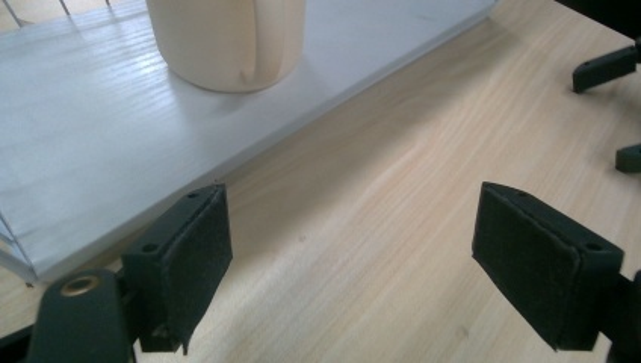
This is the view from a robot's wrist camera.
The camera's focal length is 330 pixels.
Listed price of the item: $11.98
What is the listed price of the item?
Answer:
$11.98
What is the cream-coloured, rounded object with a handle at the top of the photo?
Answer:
It appears to be a mug.
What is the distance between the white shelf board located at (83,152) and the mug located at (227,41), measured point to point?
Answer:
8.7 cm
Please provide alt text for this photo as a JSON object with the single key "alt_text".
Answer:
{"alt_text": "View between two black gripper fingers of a wood-grain surface, with a cream vessel standing on a pale raised board."}
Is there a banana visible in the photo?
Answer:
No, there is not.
